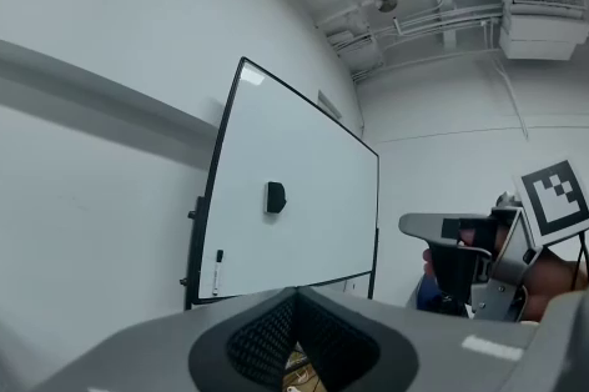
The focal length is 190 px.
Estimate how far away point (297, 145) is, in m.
0.807
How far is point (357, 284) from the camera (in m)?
1.750
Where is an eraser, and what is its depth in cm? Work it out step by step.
Position in the image: (275, 199)
Opposite edges: (275, 181), (275, 214)
Apparent span = 214 - 181 = 33 px
Real span ≈ 11.7 cm
Depth = focal length * real span / apparent span = 190 * 11.7 / 33 = 67.4 cm
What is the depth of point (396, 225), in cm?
174.2
